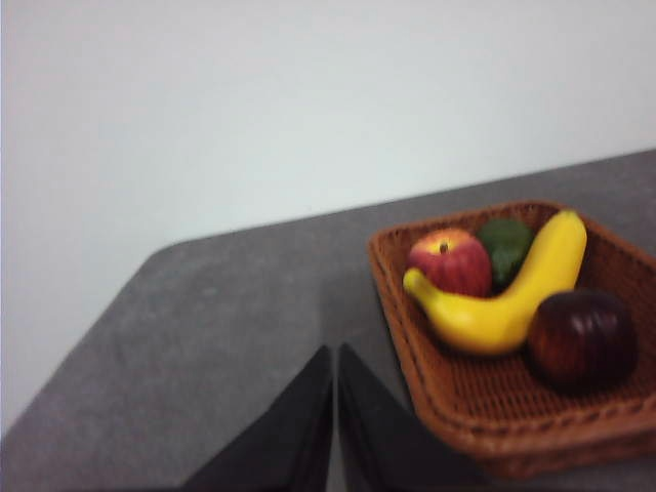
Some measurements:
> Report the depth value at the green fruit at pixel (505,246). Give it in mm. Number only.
401
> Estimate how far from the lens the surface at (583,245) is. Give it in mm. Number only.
380
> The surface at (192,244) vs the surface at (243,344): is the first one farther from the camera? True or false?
True
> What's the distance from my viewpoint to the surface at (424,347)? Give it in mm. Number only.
318
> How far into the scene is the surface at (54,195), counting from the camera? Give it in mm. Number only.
706
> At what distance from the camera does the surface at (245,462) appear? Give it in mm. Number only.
73
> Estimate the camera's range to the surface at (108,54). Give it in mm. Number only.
639
